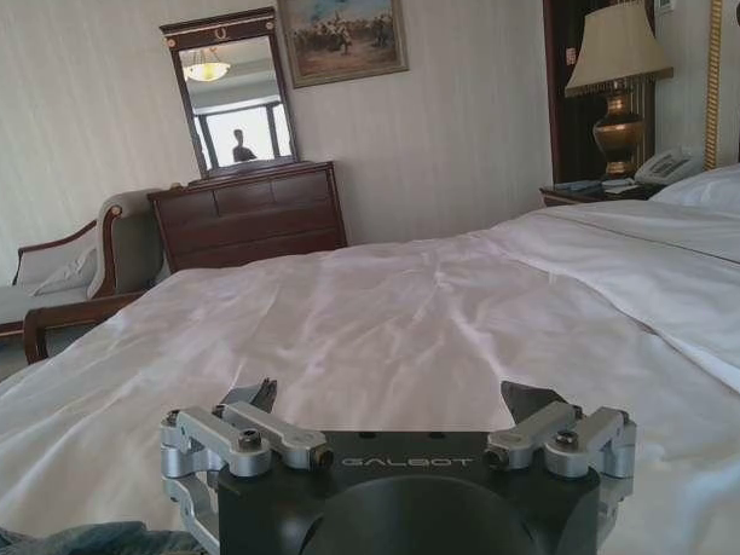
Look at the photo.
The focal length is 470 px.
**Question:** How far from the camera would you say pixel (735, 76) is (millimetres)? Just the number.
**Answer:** 1747

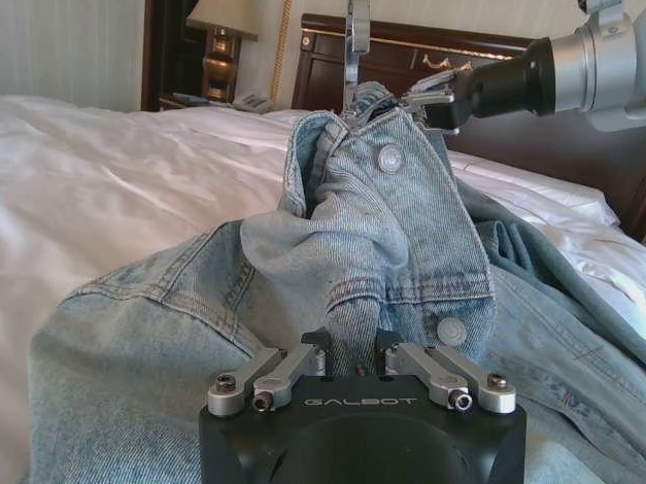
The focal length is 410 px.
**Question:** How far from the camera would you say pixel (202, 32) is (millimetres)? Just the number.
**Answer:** 3446

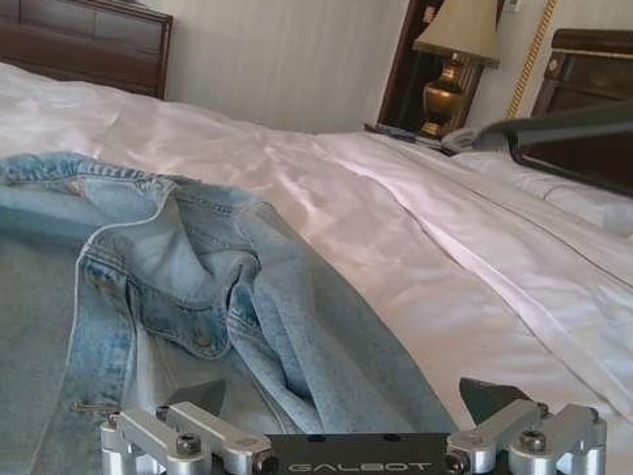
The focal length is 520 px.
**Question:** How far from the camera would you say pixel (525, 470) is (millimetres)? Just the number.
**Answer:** 122

